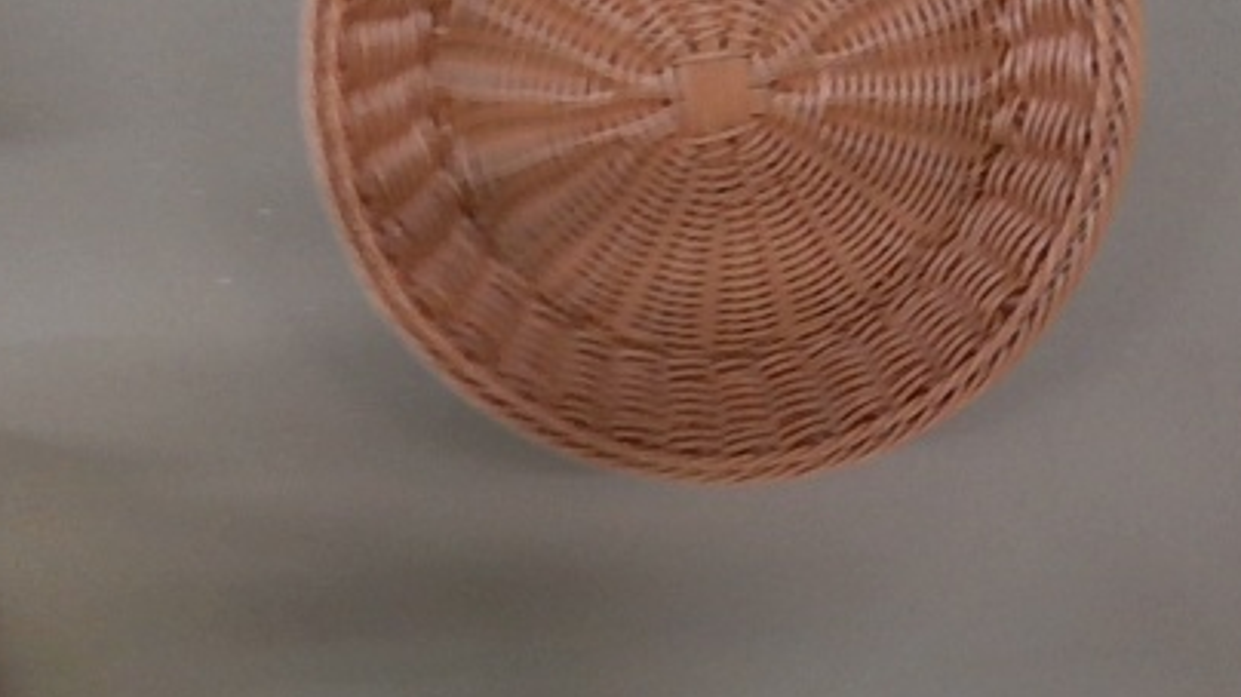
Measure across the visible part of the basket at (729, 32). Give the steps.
Real size ≈ 28.5 cm
Opposite edges: (308, 58), (1138, 58)
Size in pixels = 1138 - 308 = 830 px
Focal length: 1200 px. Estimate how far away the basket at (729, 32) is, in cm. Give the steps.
Distance = focal length · real size / size in pixels = 1200 · 28.5 / 830 = 41.2 cm
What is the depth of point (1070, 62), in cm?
42.3
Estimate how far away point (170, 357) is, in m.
0.51
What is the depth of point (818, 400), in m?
0.48
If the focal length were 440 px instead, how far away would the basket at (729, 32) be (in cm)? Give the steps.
Distance = focal length · real size / size in pixels = 440 · 28.5 / 830 = 15.1 cm
